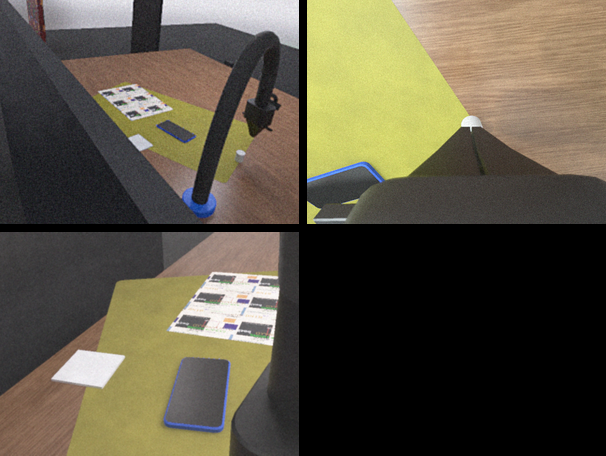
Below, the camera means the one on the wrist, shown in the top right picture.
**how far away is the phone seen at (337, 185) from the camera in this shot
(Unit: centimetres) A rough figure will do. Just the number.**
23

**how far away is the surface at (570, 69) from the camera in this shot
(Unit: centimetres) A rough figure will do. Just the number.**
16

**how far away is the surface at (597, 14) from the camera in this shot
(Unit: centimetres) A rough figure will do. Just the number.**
14

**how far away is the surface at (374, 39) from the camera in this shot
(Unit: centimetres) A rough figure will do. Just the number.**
14

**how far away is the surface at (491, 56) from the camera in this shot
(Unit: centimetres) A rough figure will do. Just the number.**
15

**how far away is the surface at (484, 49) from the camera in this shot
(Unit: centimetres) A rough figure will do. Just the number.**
15

